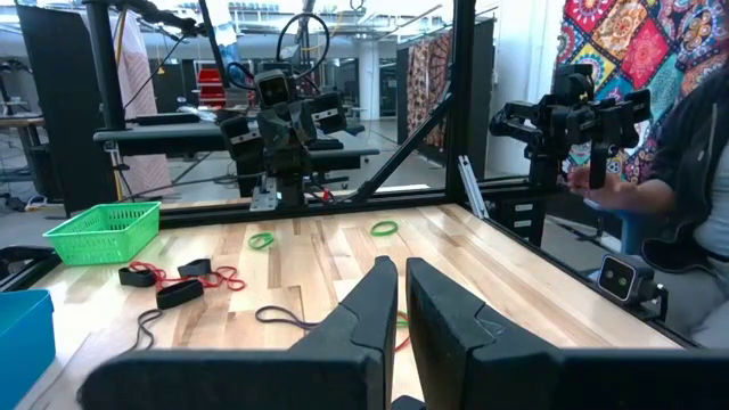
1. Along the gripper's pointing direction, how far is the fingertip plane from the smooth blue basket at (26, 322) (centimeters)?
roughly 16.8 centimetres
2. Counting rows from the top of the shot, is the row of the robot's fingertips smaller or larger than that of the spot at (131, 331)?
smaller
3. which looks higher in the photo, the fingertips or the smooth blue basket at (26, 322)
the fingertips
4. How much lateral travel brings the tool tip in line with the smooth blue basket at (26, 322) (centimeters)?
left 30.8 centimetres
